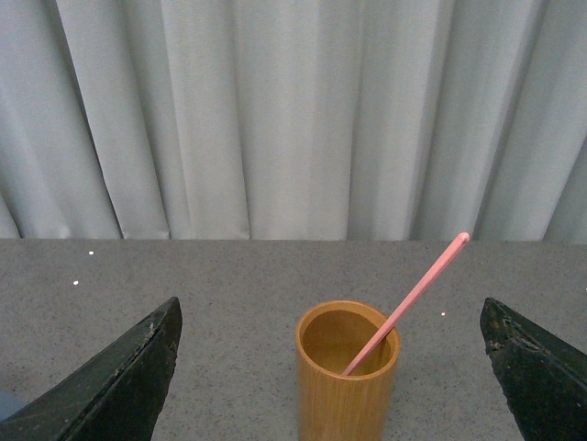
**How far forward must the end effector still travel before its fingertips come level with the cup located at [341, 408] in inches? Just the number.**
3.5

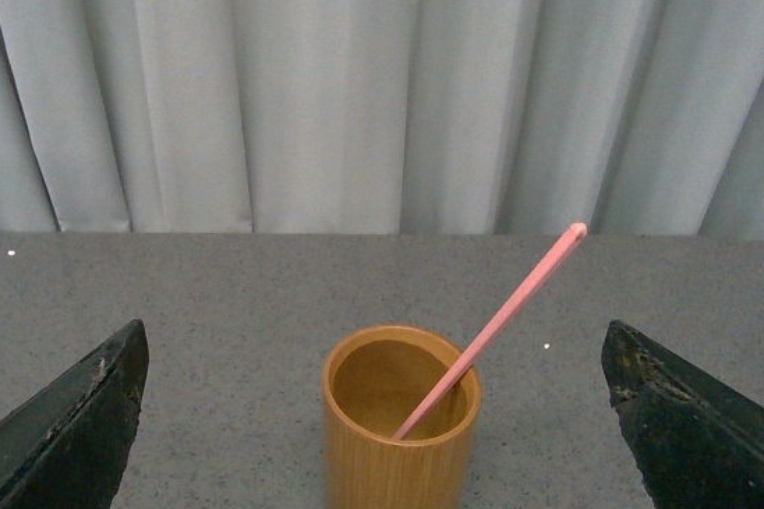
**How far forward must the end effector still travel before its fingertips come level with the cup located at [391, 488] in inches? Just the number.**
3.4

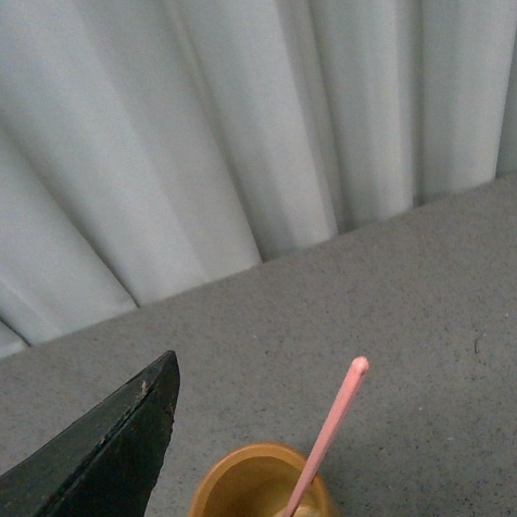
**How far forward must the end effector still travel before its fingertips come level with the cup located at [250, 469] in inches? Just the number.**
3.2

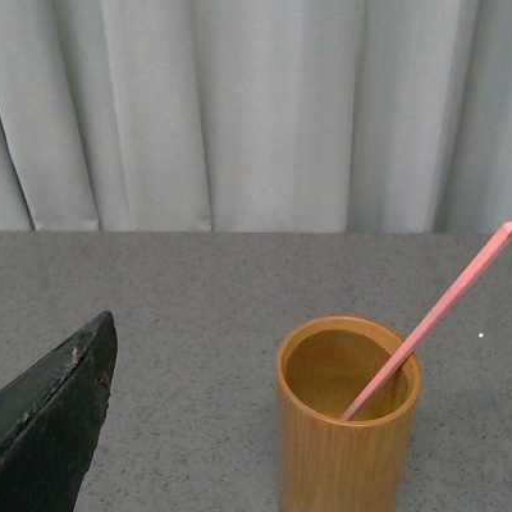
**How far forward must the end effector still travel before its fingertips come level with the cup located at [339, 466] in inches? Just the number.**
3.5

